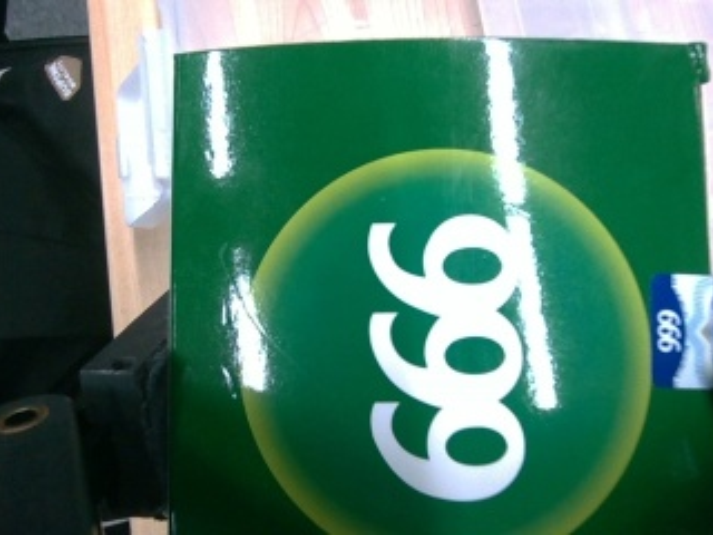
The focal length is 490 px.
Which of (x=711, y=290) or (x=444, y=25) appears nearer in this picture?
(x=711, y=290)

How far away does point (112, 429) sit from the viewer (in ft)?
0.22

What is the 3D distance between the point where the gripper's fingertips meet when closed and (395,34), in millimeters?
262

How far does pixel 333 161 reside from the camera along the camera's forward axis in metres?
0.07

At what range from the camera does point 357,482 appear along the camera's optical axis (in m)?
0.07

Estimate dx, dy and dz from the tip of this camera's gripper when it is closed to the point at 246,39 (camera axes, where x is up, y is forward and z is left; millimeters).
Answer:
(150, 195, 83)

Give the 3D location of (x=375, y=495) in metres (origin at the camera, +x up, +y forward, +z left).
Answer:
(-0.032, 0.067, -0.003)

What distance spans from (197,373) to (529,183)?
54mm

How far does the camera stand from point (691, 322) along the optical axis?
6.6cm

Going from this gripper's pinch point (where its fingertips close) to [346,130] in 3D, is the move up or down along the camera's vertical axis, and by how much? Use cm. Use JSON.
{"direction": "up", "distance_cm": 2.6}

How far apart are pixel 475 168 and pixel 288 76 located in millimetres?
30

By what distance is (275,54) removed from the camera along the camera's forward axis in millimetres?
71

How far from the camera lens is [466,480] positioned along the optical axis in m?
0.07

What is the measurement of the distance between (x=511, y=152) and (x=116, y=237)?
0.26m

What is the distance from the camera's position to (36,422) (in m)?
0.06

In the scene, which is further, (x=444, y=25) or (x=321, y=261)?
(x=444, y=25)

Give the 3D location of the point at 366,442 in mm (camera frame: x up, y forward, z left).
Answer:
(-24, 67, -1)

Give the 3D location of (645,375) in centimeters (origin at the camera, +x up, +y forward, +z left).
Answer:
(-1.5, 6.6, -4.1)

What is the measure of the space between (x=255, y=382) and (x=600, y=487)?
50 millimetres

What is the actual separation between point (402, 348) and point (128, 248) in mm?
246

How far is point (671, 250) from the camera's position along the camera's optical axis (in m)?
0.07

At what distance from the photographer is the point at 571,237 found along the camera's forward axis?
0.07 m

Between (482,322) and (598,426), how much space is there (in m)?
0.02

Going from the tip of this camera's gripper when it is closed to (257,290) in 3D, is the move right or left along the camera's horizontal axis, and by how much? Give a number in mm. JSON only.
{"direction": "left", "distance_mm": 28}
